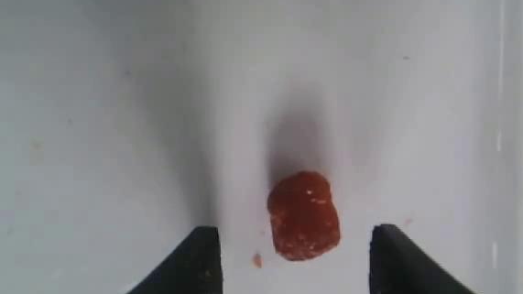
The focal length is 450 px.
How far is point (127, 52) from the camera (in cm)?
12.4
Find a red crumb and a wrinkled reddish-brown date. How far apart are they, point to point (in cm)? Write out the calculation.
Red crumb: pixel (257, 260), depth: about 13.8 cm
Wrinkled reddish-brown date: pixel (304, 215), depth: about 12.1 cm
Difference in the image plane: about 2.2 cm
Depth difference = 13.8 - 12.1 = 1.7 cm
Straight-line distance = sqrt(difference in the image plane^2 + depth difference^2) = sqrt(2.2^2 + 1.7^2) = 2.8 cm
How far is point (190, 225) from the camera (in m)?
0.132
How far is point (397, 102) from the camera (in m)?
0.144
